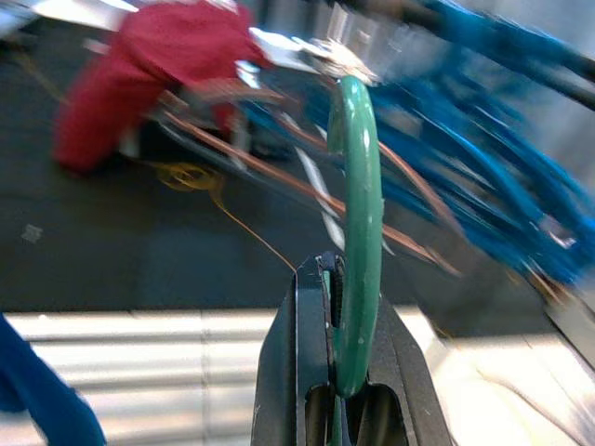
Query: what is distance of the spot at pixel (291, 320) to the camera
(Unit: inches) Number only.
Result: 3.1
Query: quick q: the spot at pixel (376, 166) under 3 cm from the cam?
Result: no
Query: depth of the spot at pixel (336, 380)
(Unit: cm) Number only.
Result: 6.6
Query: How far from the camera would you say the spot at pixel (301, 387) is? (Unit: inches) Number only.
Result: 2.6
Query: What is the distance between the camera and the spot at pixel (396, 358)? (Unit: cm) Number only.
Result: 6.9
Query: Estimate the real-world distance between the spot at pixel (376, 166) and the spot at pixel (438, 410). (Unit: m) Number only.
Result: 0.044
